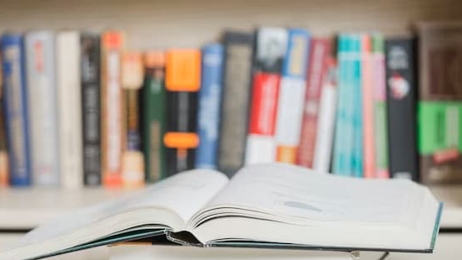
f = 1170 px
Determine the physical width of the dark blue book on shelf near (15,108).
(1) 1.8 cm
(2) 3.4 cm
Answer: 2
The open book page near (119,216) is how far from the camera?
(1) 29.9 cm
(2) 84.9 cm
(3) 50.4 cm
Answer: 2
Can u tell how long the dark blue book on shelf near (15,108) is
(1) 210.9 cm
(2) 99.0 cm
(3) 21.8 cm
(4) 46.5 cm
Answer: 3
